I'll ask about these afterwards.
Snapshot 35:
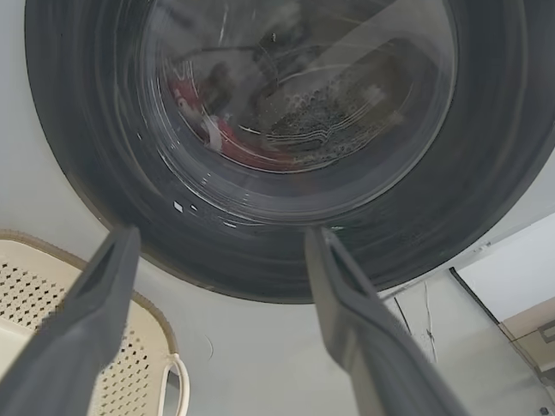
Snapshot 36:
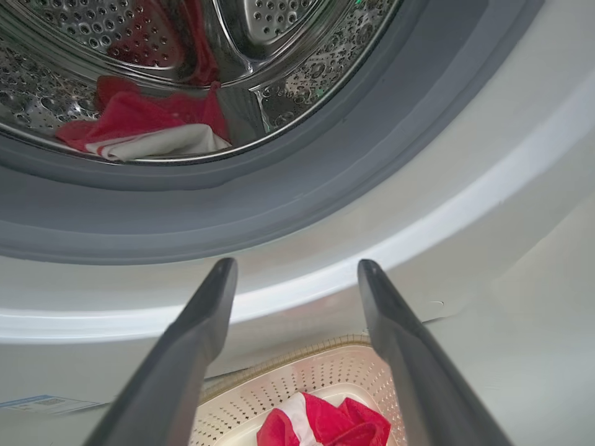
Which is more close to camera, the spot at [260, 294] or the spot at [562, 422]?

The spot at [260, 294].

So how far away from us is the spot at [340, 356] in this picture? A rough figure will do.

The camera is 31 cm from the spot at [340, 356].

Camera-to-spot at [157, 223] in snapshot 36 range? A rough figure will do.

Roughly 17 cm from the viewpoint.

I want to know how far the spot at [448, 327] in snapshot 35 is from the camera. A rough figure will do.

Approximately 231 cm.

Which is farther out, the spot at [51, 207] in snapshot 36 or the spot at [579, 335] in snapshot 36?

The more distant is the spot at [579, 335] in snapshot 36.

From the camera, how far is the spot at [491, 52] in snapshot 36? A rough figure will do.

Roughly 13 cm.

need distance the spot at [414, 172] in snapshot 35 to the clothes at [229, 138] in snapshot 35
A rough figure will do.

Just about 20 cm.

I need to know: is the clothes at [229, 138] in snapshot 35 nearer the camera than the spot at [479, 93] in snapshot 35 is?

Nope

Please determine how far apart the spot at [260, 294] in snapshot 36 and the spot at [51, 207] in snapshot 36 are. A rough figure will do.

About 14 cm, straight-line.

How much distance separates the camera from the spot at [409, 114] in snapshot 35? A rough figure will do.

Depth: 43 cm.

